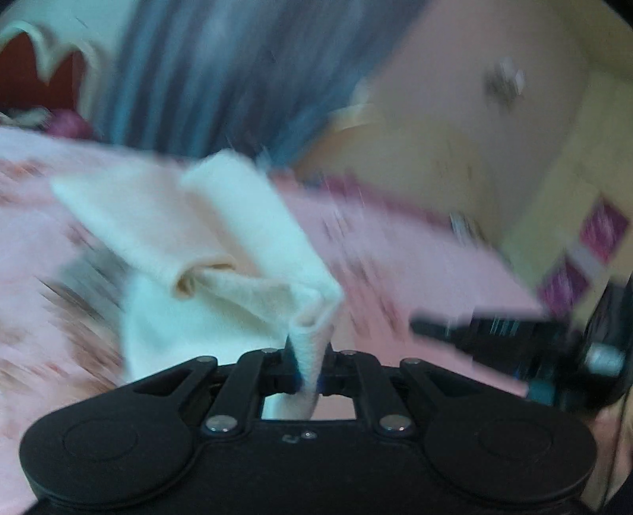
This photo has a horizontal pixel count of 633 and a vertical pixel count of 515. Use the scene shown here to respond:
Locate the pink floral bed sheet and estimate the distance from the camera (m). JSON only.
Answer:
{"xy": [415, 269], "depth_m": 0.524}

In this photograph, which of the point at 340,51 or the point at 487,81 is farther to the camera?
the point at 487,81

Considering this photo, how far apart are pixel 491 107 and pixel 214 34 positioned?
1.804 metres

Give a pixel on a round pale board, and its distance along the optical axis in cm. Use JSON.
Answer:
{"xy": [435, 151], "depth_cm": 167.6}

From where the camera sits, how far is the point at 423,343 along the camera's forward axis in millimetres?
368

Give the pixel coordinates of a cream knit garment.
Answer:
(222, 238)

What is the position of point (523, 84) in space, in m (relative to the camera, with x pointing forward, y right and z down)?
(1.316, 1.474, -1.273)

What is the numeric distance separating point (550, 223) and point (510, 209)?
414 mm

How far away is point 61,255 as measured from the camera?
0.224 meters

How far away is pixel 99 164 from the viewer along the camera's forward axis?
367mm

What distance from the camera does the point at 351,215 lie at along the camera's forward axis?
585 mm

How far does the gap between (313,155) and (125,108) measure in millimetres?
1084

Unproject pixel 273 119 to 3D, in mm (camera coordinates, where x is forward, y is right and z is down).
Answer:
(1401, -193, -788)

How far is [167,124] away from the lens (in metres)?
1.271

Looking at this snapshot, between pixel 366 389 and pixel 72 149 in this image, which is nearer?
pixel 366 389

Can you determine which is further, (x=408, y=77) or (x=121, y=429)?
(x=408, y=77)

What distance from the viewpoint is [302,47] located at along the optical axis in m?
1.175

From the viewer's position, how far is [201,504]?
37mm

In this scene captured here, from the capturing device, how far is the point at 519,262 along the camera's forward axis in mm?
2200

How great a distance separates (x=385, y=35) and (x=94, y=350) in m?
1.746
